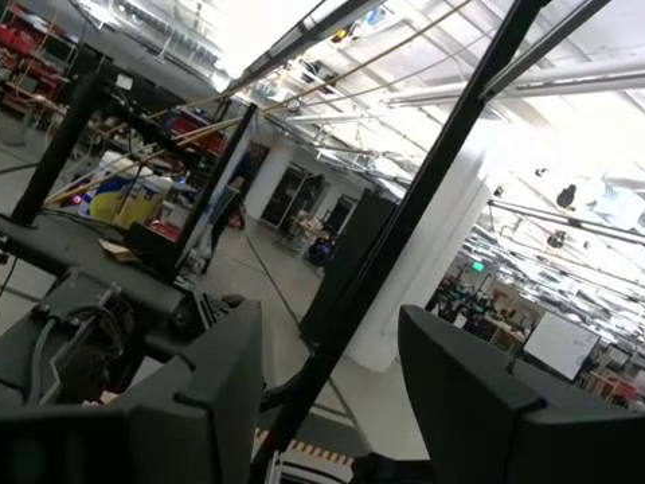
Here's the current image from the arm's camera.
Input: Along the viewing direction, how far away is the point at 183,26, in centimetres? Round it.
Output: approx. 490 centimetres
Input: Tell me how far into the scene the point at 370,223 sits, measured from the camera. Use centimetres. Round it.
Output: approx. 430 centimetres
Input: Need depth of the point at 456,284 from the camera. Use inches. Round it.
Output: approx. 212 inches
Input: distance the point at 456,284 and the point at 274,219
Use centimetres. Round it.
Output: approx. 241 centimetres
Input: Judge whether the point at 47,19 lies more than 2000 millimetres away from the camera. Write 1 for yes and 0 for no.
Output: 1
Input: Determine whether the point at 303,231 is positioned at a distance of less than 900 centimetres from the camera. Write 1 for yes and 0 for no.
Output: 1
